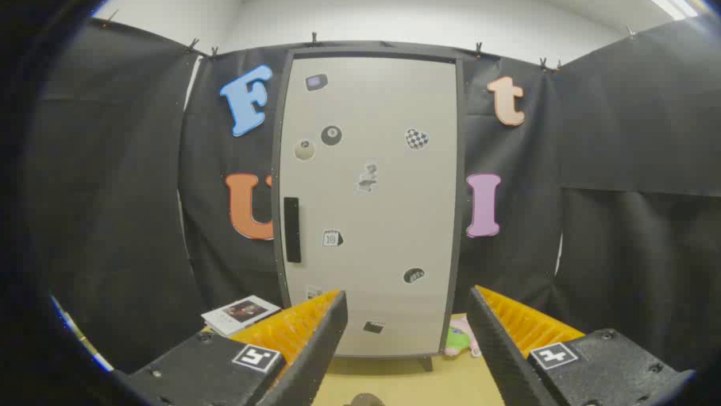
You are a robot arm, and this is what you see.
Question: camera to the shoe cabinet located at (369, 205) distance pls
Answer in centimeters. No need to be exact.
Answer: 51cm.

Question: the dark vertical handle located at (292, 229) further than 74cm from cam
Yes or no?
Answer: No.

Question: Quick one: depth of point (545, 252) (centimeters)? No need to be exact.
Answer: 105cm.

